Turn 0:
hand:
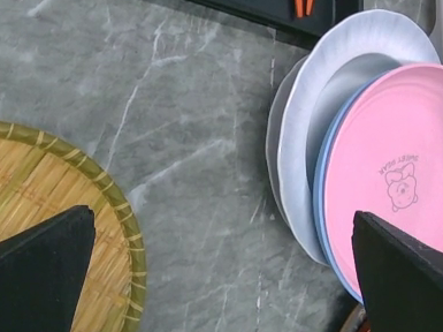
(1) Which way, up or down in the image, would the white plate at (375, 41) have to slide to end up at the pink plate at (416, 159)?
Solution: down
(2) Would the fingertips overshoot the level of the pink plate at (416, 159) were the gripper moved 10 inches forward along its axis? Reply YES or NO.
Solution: YES.
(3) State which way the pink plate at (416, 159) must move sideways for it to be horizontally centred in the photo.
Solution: left
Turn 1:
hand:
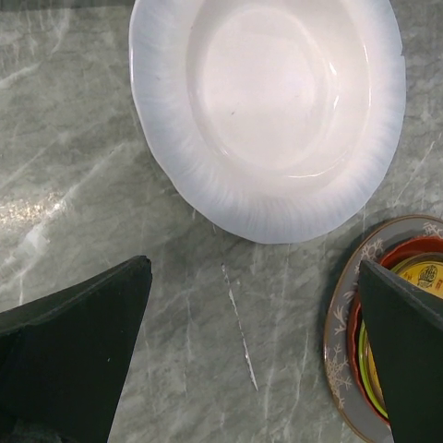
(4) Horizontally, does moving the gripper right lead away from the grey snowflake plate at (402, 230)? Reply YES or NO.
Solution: NO.
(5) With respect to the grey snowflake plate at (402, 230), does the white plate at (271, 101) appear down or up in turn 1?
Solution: up
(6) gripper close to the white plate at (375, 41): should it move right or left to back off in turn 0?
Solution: left
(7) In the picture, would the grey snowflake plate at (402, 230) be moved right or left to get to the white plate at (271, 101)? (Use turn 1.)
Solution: left
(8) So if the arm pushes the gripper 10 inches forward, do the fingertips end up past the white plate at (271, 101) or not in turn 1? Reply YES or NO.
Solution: YES.
